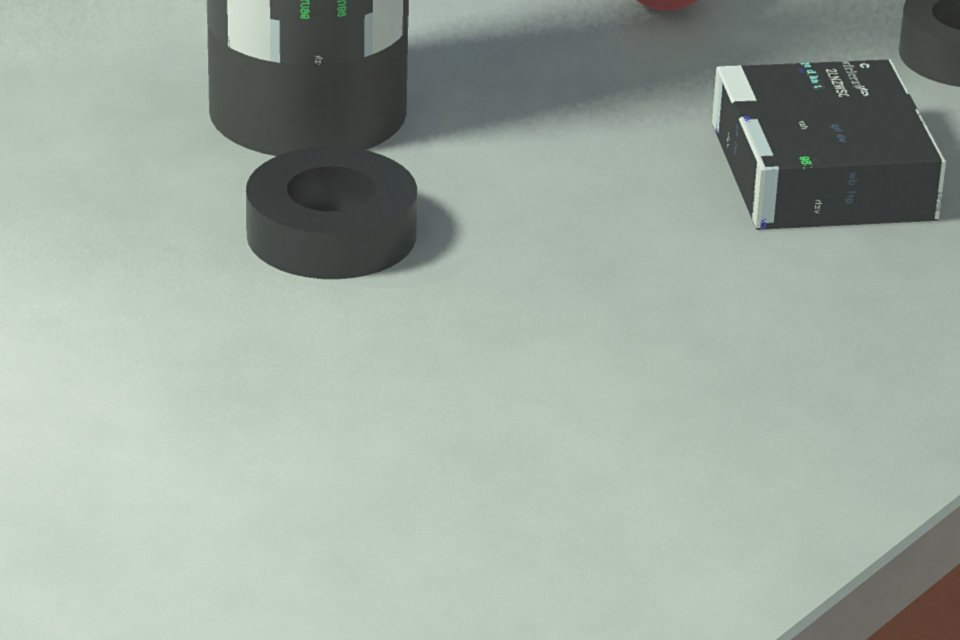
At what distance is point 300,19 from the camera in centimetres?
113.7

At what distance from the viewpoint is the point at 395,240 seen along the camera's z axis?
3.614 feet

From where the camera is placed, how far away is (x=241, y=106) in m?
1.166

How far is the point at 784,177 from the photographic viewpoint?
3.685ft

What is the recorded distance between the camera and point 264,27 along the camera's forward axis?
1.141 meters

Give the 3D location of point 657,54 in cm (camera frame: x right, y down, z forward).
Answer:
(7.1, -10.6, 124.7)

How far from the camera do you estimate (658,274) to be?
110.7cm

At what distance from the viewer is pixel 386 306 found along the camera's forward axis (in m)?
1.084

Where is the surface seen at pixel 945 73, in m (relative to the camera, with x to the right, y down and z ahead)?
(0.184, -0.097, 1.230)

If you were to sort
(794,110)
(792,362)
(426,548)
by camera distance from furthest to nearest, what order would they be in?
1. (794,110)
2. (792,362)
3. (426,548)

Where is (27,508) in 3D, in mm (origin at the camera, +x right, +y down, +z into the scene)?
(-142, 59, 979)

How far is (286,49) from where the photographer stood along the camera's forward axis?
1.144 metres

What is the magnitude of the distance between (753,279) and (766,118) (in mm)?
75

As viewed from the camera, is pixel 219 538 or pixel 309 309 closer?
pixel 219 538

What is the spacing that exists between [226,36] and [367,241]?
11.4 centimetres

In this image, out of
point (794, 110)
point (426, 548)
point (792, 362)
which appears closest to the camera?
point (426, 548)

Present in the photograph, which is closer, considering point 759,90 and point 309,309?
point 309,309

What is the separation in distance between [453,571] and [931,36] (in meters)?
0.377

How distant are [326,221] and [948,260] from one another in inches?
8.82

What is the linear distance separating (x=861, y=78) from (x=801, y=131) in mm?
50

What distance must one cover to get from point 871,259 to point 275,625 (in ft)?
0.974

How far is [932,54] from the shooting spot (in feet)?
4.034
